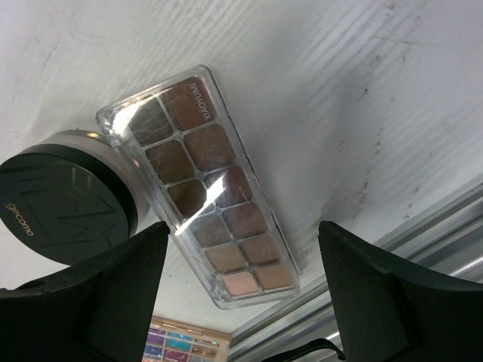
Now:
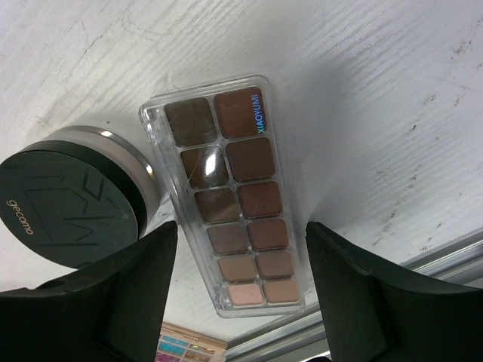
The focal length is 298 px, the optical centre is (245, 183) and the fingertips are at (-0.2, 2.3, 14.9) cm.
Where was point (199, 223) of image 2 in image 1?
[178, 217]
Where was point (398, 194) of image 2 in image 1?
[366, 163]
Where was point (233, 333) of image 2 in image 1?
[235, 324]
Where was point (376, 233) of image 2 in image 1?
[353, 205]
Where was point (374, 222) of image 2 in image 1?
[349, 194]
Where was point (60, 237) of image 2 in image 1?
[58, 236]
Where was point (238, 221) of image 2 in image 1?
[214, 210]
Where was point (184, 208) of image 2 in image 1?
[161, 203]
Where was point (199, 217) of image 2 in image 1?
[177, 210]
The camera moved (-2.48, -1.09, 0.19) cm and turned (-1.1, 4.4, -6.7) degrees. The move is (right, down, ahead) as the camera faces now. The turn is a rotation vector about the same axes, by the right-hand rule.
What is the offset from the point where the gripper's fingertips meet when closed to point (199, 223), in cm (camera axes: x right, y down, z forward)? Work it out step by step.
Match in image 1: (178, 217)
Lens distortion: small
Corrected for the turn = (178, 217) rotated by (1.1, -4.4, 6.7) degrees = (150, 202)
Disparity in x = 150 - 199 = -49 px
Pixels from centre = 150 - 245 = -95 px
Depth = (focal length * move right - pixels from centre * move ahead) / disparity = (298 * (-2.48) - (-95) * 0.19) / (-49) = (-739.04 - (-18.05)) / (-49) = -720.99 / (-49) = 14.7 cm
Right of the camera = (x - centre x) * depth / focal length = (199 - 245) * 14.7 / 298 = -2.3 cm
Down from the camera = (y - centre y) * depth / focal length = (223 - 183) * 14.7 / 298 = 2.0 cm
Offset = (right, down, depth) - fingertips = (-2.3, 2.0, 14.7) - (-0.2, 2.3, 14.9) = (-2.1, -0.3, -0.2) cm
Between the fingers? maybe
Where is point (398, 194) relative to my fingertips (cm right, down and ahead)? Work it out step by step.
Match in image 1: (366, 163)
Lens distortion: small
Corrected for the turn = (366, 163) rotated by (1.1, -4.4, 6.7) degrees = (342, 170)
Disparity in x = 342 - 398 = -56 px
Pixels from centre = 342 - 245 = 97 px
Depth = (focal length * move right - pixels from centre * move ahead) / disparity = (298 * (-2.48) - 97 * 0.19) / (-56) = (-739.04 - 18.43) / (-56) = -757.47 / (-56) = 13.5 cm
Right of the camera = (x - centre x) * depth / focal length = (398 - 245) * 13.5 / 298 = 6.9 cm
Down from the camera = (y - centre y) * depth / focal length = (194 - 183) * 13.5 / 298 = 0.5 cm
Offset = (right, down, depth) - fingertips = (6.9, 0.5, 13.5) - (-0.2, 2.3, 14.9) = (7.1, -1.8, -1.4) cm
Between the fingers? no
